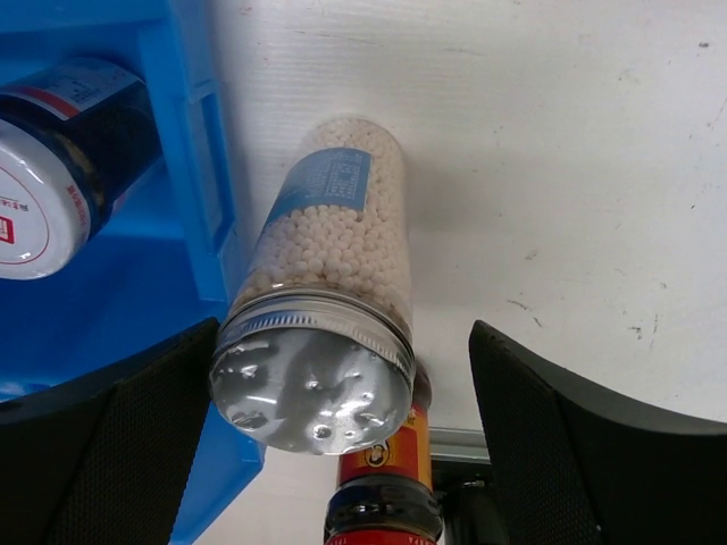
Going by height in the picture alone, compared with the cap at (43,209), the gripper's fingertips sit lower.
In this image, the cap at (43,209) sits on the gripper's left.
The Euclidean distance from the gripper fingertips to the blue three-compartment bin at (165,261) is 15 cm.
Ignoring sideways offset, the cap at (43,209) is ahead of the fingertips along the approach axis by 3 cm.
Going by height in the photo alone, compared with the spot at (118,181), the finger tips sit lower.
